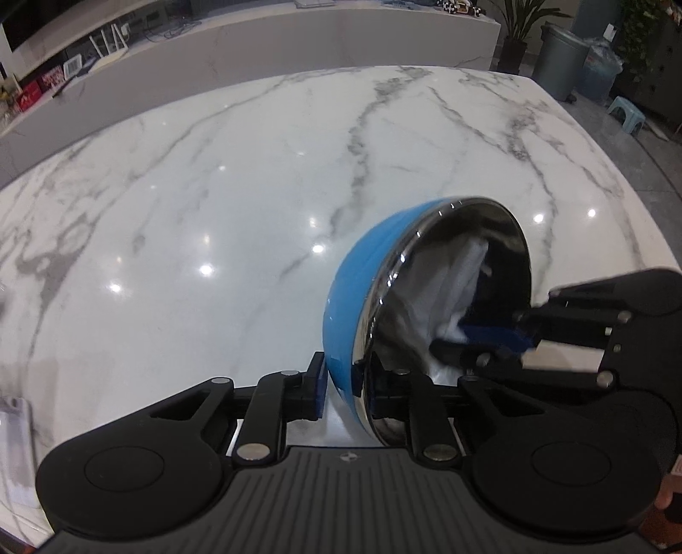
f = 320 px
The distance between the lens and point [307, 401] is 0.10m.
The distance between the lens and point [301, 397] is 0.10m.
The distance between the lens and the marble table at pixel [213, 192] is 0.29m.
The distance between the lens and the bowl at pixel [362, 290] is 0.11m.
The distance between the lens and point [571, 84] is 1.15m.
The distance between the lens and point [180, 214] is 0.27m.
